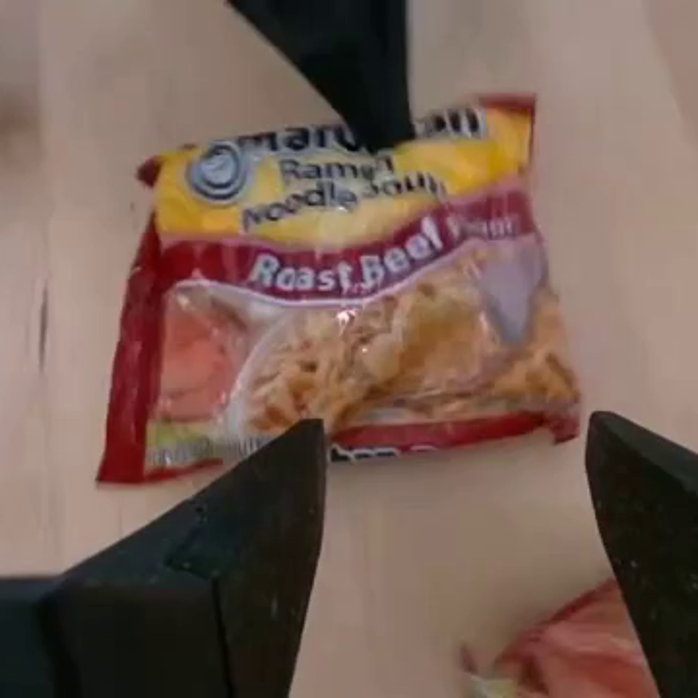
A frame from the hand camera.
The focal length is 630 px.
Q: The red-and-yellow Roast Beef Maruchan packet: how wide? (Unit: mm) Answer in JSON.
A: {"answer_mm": 148}
